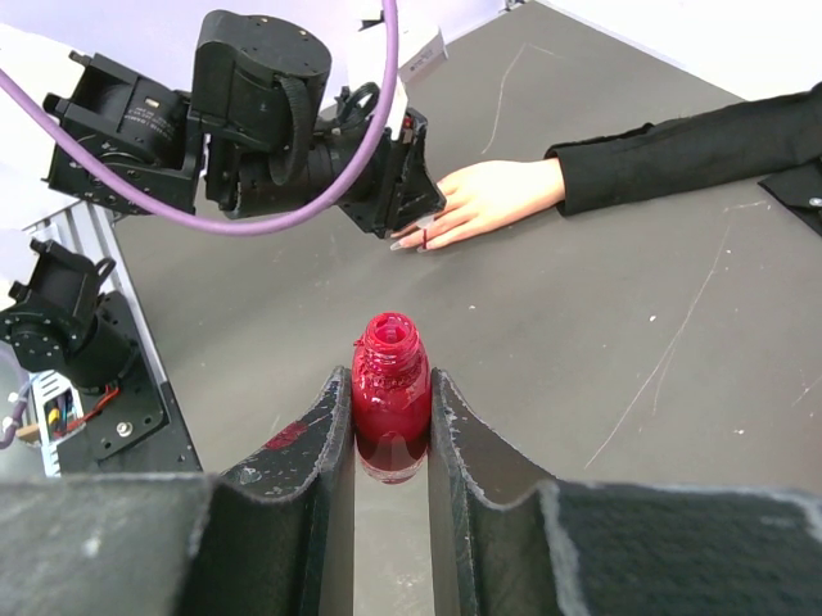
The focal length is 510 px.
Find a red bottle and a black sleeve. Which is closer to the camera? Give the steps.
Red bottle: at (389, 371), depth ≈ 11.3 cm
Black sleeve: at (746, 140), depth ≈ 49.3 cm
Depths: 11.3 < 49.3
Closer: red bottle
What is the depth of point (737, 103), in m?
0.522
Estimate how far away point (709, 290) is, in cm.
45.1
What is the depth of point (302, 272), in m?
0.547
